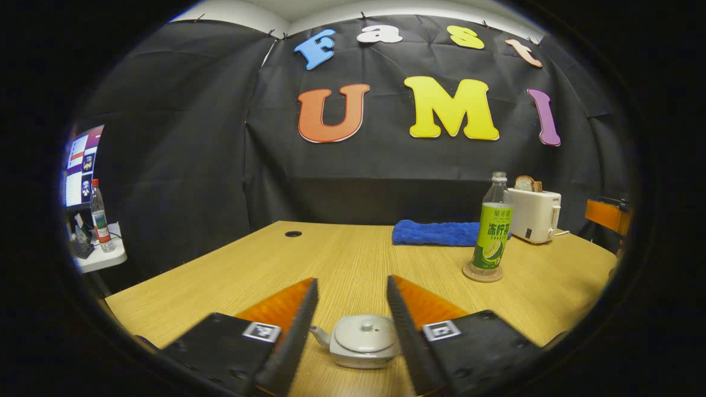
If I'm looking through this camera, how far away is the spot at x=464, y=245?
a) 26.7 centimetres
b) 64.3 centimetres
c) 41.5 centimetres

c

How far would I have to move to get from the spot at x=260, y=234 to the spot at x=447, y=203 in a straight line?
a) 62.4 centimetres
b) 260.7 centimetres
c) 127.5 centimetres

a

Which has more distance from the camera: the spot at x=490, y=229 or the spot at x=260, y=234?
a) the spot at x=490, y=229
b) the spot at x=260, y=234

b

